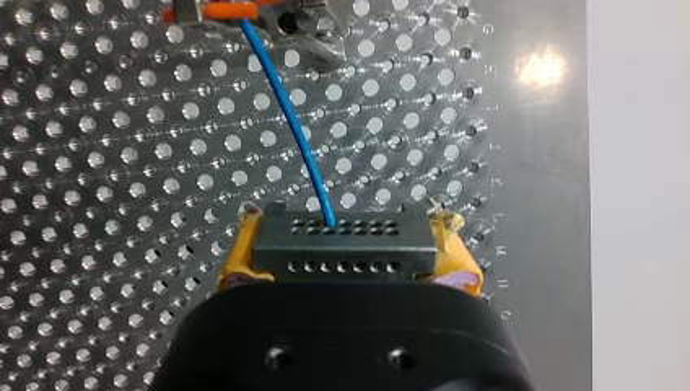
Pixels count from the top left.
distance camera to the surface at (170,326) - 32.2 cm
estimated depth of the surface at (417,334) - 7.6 cm
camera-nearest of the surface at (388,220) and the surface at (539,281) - the surface at (388,220)
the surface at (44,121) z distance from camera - 28.3 cm
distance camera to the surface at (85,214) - 29.7 cm
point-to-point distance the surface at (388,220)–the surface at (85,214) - 24.3 cm
